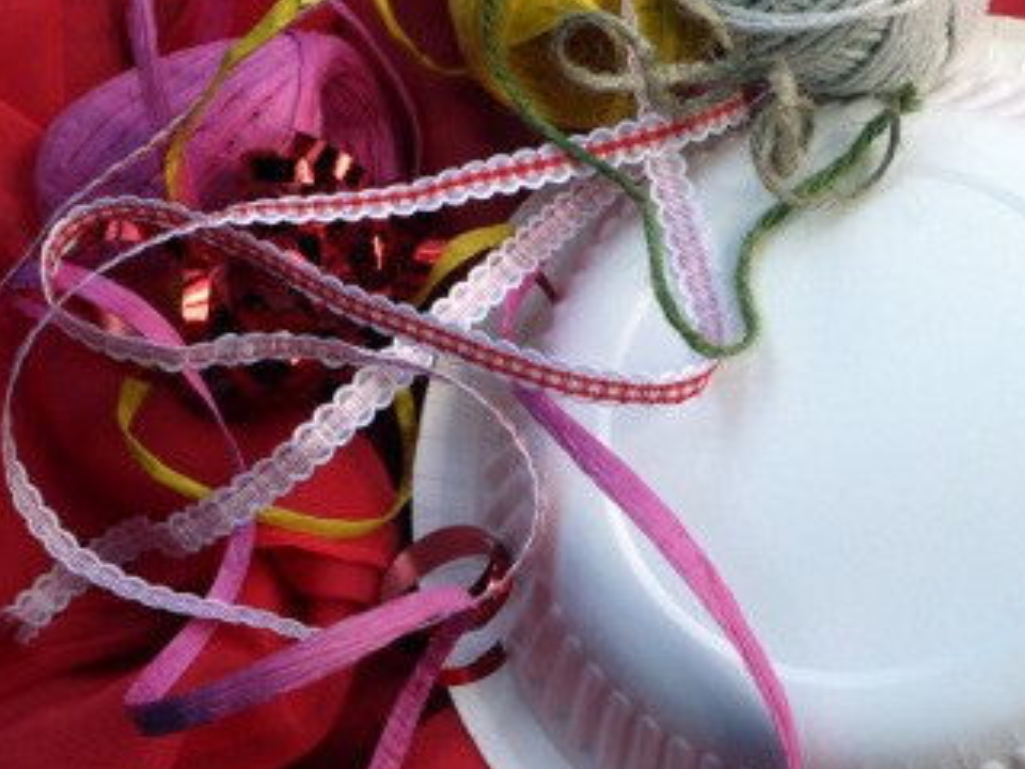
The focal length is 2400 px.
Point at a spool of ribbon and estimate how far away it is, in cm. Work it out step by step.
Position in the image: (241, 107)
Edges: (49, 126), (389, 65)
Apparent size = sqrt((389 - 49)^2 + (126 - 65)^2) = 345 px
Real size: about 6.9 cm
Depth = focal length * real size / apparent size = 2400 * 6.9 / 345 = 48.0 cm
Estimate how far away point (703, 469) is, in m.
0.45
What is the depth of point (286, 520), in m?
0.46
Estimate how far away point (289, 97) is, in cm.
47.3
